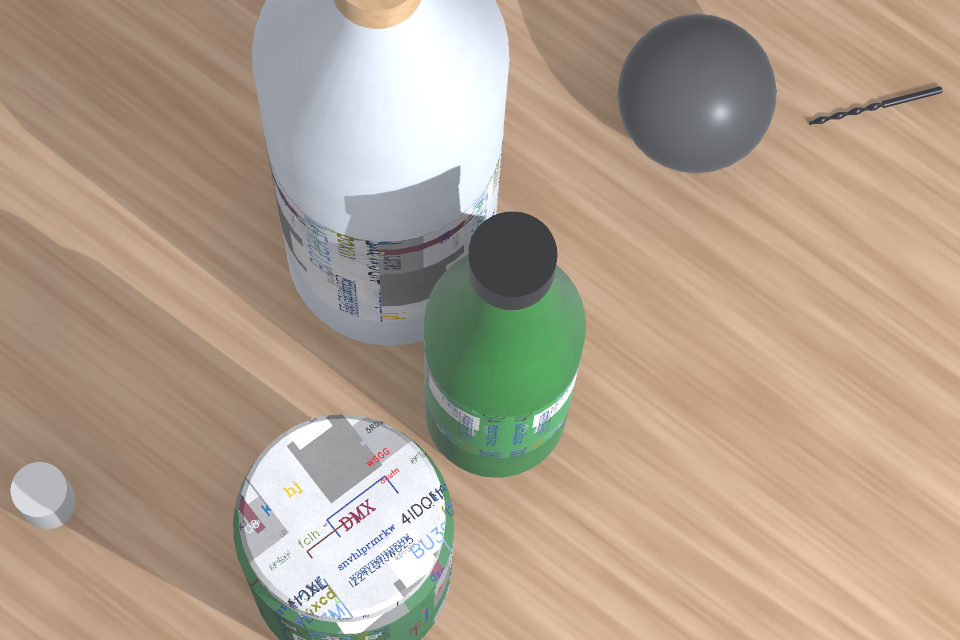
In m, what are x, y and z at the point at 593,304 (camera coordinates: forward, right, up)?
(1.130, 0.048, 0.007)

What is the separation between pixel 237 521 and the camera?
99.6cm

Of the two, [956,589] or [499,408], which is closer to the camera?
[499,408]

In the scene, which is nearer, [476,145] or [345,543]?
[476,145]

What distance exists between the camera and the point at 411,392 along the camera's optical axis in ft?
3.67

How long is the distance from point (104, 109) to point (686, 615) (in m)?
0.33

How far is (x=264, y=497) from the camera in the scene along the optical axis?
0.98 m

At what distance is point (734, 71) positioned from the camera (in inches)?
42.92

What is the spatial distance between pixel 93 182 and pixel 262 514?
224 millimetres

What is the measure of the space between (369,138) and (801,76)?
0.33 meters

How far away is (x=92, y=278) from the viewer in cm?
112.9

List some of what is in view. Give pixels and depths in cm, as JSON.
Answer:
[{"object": "bottle", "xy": [502, 349], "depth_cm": 94.8}, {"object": "ball", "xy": [696, 93], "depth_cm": 108.7}]

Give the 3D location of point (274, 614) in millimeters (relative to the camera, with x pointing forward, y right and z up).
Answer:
(1003, -77, -111)

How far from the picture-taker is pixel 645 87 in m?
1.10

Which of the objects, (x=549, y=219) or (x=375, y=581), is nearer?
(x=375, y=581)

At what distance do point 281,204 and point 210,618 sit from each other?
18.9cm

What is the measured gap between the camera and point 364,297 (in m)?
1.05

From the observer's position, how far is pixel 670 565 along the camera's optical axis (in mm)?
1103
